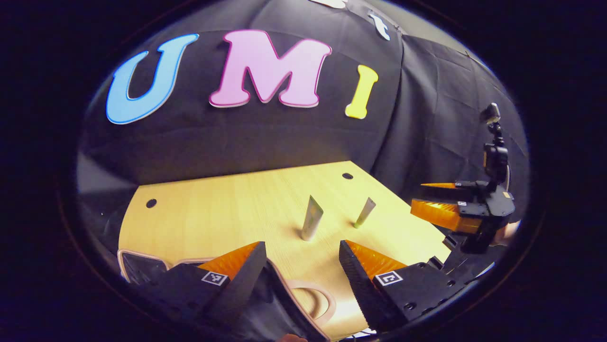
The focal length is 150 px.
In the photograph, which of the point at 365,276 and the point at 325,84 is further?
the point at 325,84

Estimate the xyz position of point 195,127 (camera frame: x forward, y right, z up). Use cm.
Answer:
(35.5, -32.6, 15.9)

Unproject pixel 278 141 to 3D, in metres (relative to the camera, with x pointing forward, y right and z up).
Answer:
(0.521, -0.087, 0.130)

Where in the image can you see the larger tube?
(311, 223)

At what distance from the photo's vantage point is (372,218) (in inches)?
18.49

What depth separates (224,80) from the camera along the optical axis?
295 mm

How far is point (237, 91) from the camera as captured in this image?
0.33 m

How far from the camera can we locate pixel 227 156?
46.8 centimetres

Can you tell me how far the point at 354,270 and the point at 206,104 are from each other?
0.50 meters

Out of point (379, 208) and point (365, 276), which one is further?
point (379, 208)

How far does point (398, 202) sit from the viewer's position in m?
0.60

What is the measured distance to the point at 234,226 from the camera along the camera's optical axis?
368 millimetres

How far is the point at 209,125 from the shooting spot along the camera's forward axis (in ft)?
1.23

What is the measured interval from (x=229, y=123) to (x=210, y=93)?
128 mm

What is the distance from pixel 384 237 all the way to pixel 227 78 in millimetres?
707

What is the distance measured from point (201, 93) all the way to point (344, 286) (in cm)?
67.8

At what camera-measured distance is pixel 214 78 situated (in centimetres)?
28.6

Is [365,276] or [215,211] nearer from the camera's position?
[365,276]
